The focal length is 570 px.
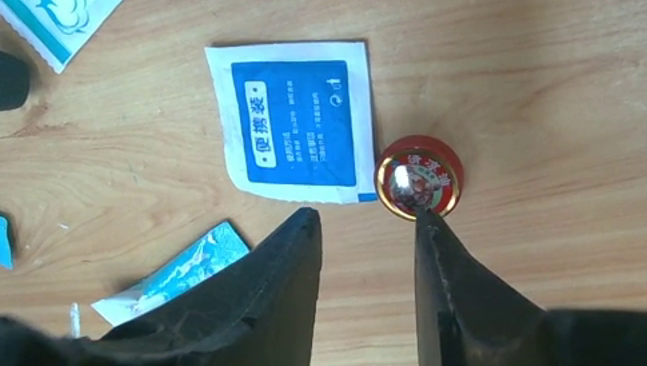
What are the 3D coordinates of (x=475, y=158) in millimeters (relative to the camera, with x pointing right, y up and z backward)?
(44, 7, -161)

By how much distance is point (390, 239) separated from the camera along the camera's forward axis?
18.4 cm

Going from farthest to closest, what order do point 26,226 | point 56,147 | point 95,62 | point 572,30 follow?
point 26,226
point 56,147
point 95,62
point 572,30

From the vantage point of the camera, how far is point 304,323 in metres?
0.126

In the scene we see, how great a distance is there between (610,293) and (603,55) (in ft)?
0.245

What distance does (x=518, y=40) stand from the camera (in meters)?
0.141

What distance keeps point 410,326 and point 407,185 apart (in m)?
0.063

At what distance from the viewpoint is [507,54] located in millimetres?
143

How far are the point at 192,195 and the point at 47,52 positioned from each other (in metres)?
0.065

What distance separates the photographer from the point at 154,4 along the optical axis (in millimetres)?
172

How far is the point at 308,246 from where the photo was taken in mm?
130

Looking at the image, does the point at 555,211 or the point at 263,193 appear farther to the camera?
the point at 263,193

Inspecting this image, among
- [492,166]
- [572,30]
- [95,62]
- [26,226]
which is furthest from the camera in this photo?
[26,226]

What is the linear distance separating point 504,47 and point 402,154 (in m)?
0.040

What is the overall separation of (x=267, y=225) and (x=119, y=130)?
0.193ft

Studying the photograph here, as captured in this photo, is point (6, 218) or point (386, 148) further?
point (6, 218)

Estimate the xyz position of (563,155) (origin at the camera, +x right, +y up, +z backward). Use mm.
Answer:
(66, 7, -151)

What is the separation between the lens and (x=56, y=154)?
0.214 meters

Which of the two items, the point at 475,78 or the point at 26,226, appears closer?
the point at 475,78

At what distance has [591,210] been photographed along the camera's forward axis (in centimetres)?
15.6

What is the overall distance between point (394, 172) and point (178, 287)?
101mm

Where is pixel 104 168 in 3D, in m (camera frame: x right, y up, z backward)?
(-0.076, 0.005, -0.210)

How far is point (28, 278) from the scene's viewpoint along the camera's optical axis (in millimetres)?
255
